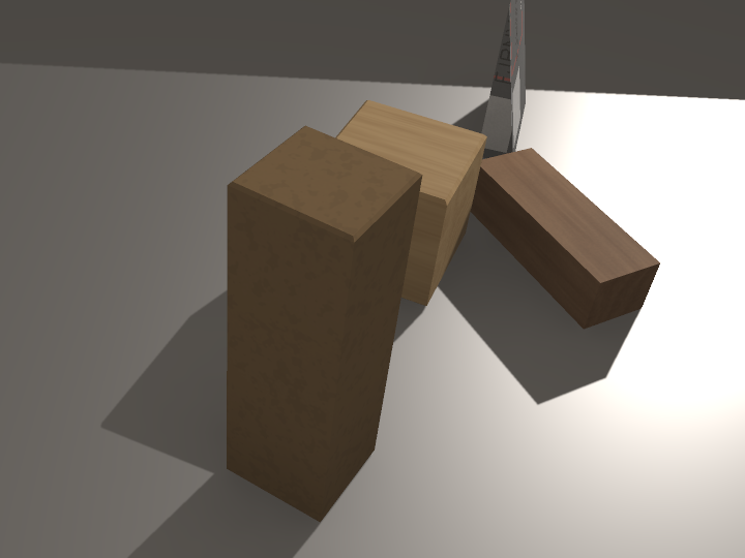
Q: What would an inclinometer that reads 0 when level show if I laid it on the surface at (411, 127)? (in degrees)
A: 0
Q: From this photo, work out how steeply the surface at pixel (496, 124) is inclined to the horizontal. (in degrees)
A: 90
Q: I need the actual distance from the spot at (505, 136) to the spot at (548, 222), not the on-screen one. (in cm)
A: 6.8
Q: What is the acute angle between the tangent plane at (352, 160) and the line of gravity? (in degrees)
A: 90
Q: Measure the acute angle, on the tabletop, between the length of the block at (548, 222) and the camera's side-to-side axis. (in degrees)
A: 61
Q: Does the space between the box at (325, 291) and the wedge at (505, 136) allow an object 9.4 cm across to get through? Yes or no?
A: yes
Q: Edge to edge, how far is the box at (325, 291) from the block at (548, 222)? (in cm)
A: 9.1
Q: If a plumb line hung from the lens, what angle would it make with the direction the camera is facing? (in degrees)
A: 49
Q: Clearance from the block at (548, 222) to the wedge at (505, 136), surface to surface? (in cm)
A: 1.9
